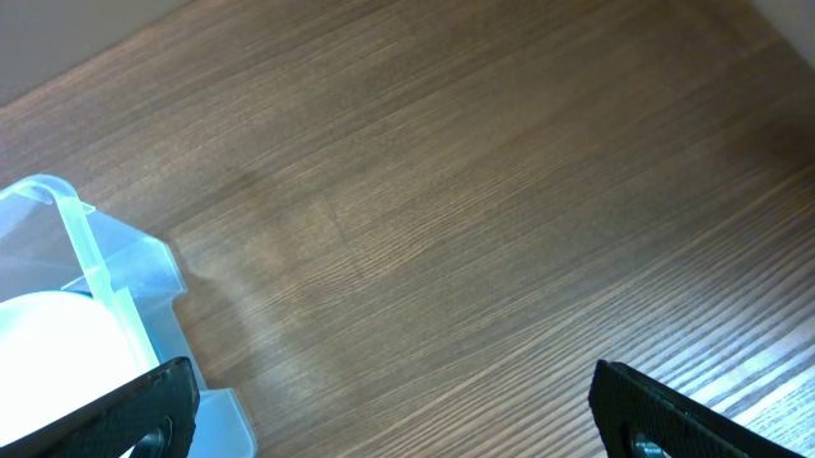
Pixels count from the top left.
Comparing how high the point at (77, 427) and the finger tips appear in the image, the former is lower.
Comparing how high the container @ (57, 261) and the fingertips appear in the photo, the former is higher.
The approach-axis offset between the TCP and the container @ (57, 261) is 24.4 cm.
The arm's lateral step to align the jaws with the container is 30.9 cm to the left.
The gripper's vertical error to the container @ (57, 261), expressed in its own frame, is 10.7 cm down.
